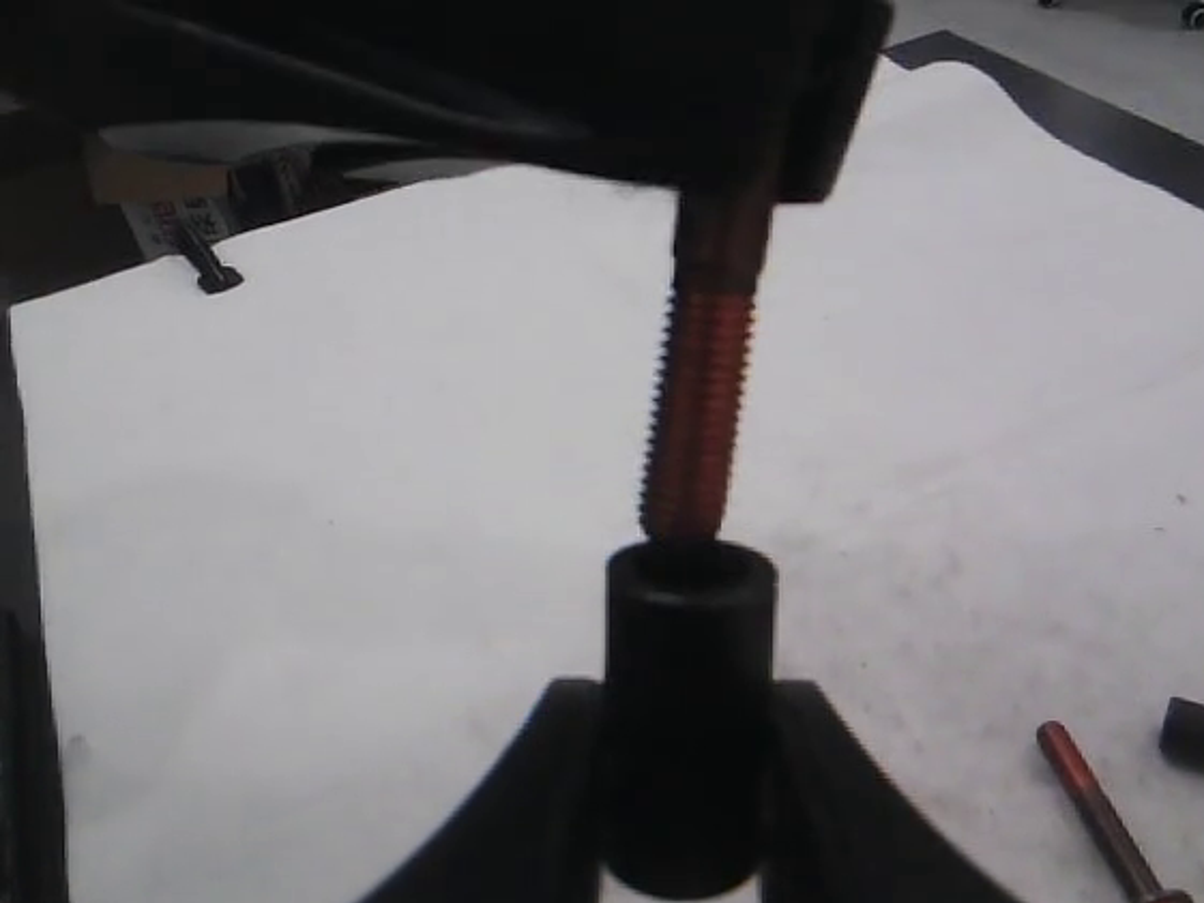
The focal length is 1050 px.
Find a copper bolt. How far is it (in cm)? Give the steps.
Pixel: (722, 230)
Edge pixels: (683, 541), (727, 196)
Apparent size = sqrt((727 - 683)**2 + (541 - 196)**2) = 348 px
Actual size ~ 3.5 cm
Distance from the camera = focal length * actual size / apparent size = 1050 * 3.5 / 348 = 10.6 cm
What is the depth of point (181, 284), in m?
0.615
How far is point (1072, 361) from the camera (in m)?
0.496
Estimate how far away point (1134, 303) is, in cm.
52.4
